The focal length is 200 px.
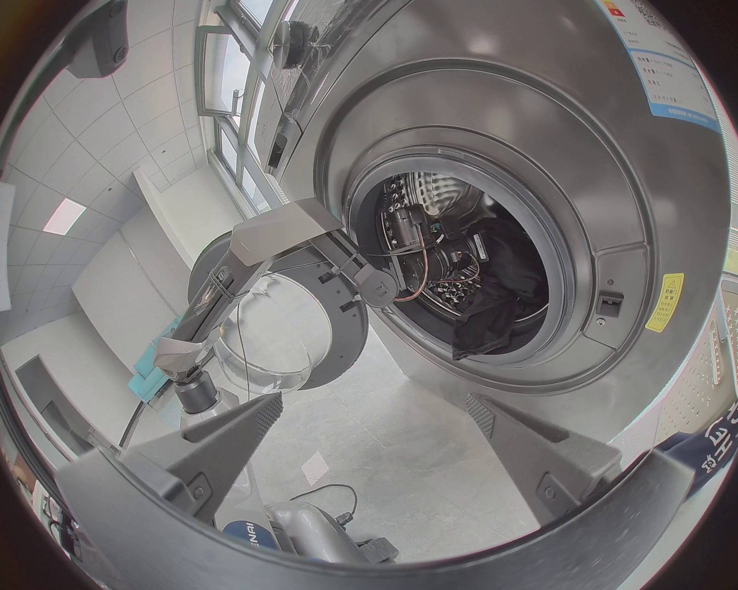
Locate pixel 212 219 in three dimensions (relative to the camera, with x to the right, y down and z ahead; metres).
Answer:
(-2.870, -1.371, 2.943)

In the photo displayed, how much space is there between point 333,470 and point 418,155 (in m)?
0.786

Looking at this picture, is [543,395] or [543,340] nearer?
[543,340]

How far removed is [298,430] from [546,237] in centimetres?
94.2

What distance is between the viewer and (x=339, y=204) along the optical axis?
0.286 m

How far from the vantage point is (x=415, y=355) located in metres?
0.465

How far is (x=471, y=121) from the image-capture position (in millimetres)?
101

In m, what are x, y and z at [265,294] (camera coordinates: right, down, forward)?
(-0.204, -0.001, 0.367)

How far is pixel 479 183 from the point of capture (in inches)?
5.05

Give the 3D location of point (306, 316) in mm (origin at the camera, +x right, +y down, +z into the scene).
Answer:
(-128, 44, 391)

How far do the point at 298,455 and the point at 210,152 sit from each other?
4686mm

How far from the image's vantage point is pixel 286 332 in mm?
390

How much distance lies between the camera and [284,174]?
1.058 ft

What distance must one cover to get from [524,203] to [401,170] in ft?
0.364

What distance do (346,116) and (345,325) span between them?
36.8cm

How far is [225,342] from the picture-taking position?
1.295 feet

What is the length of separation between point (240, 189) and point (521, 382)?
439.8 centimetres

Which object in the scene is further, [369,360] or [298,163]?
[369,360]

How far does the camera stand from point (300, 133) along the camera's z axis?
0.211 metres

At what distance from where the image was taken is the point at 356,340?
0.452 metres

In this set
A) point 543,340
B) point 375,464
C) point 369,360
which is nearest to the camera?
point 543,340

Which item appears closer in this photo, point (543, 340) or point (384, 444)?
point (543, 340)

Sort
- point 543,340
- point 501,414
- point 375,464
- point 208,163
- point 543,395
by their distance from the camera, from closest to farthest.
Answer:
point 501,414
point 543,340
point 543,395
point 375,464
point 208,163
